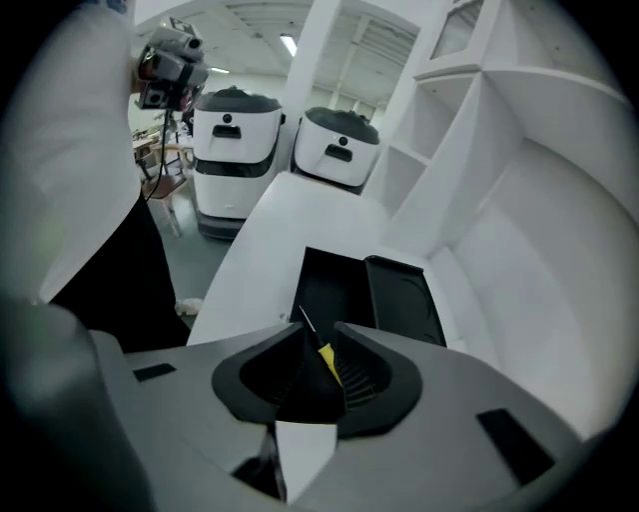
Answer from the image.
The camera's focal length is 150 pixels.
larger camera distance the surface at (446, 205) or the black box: surface at (446, 205)
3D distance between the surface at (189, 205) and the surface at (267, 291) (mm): 1785
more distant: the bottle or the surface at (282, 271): Not found.
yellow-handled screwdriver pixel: (326, 359)
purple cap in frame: No.
